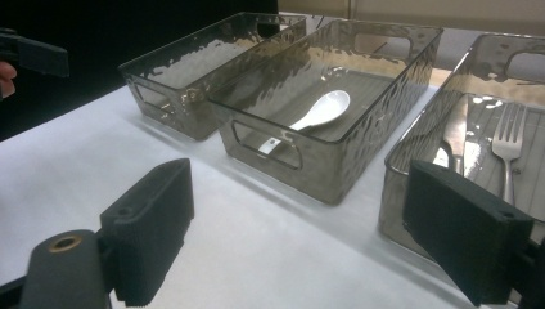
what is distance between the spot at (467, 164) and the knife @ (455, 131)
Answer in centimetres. 5.1 centimetres
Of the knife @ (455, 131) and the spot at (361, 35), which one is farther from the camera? The spot at (361, 35)
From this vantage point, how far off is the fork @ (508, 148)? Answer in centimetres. 27.6 centimetres
